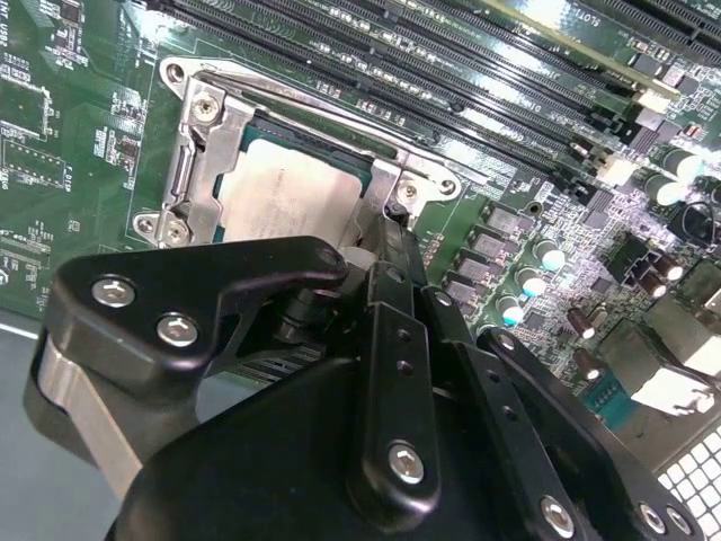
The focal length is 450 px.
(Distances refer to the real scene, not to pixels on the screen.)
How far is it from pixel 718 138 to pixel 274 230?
150 mm

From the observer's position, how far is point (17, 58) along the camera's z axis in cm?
13.8

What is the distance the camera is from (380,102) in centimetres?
14.0

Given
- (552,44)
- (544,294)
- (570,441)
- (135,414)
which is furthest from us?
(544,294)

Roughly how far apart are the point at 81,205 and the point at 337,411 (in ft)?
0.455

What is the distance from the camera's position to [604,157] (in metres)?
0.133

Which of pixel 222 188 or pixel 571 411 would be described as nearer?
pixel 571 411

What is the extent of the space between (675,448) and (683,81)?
0.131m

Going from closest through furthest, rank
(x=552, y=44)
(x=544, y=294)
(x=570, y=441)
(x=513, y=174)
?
(x=570, y=441) < (x=552, y=44) < (x=513, y=174) < (x=544, y=294)

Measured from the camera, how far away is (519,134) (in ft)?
0.470

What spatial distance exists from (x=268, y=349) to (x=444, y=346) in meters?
0.041

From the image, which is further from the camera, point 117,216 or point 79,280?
point 117,216

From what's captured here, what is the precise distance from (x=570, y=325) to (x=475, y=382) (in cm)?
10.7

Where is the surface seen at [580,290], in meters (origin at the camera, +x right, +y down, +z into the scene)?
(0.087, 0.009, 0.174)

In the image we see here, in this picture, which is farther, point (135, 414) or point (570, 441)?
point (570, 441)

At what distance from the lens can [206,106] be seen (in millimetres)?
139

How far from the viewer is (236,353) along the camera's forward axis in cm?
9.9

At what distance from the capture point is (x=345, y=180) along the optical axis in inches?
5.76

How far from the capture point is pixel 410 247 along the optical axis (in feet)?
0.478

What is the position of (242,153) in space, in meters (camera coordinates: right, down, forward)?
(-0.037, -0.037, 0.144)

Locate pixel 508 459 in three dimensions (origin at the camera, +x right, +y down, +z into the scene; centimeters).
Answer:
(2.4, 3.1, 7.2)

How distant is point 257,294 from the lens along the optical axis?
0.092 metres
